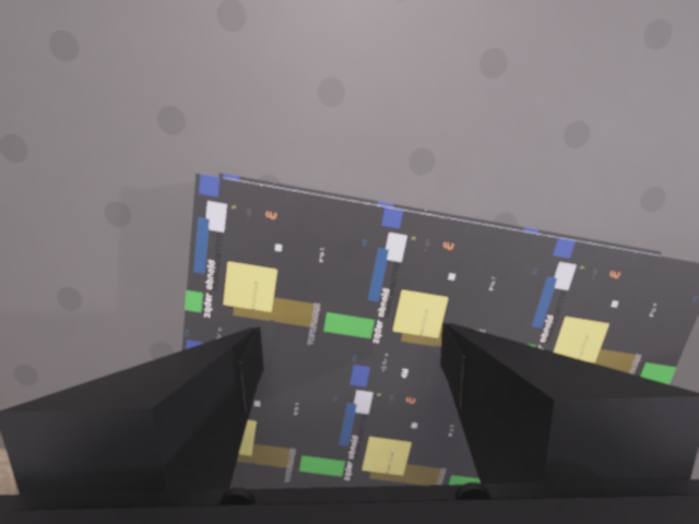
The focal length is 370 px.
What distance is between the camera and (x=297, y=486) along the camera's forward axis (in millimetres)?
155

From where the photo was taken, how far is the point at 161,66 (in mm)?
139

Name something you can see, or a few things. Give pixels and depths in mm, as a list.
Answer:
- book [384, 313]: 137 mm

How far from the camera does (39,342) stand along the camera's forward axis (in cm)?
16.4

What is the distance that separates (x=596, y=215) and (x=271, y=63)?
145 millimetres

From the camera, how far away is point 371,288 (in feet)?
0.44

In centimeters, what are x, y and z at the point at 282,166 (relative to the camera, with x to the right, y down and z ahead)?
(-2.7, -3.8, 14.9)

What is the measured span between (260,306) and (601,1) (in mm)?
168

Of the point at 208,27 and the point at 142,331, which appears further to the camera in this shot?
the point at 142,331

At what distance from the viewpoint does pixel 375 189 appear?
0.499 ft

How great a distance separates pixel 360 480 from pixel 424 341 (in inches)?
2.63

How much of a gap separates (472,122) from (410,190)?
1.38 inches

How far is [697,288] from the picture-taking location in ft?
0.45

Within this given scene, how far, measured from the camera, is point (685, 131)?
0.15 m

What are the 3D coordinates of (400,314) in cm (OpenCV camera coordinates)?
(1.9, 1.9, 13.8)

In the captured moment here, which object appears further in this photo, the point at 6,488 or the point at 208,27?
the point at 6,488

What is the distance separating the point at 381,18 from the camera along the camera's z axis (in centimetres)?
13.7

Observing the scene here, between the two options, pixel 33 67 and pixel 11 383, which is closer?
pixel 33 67
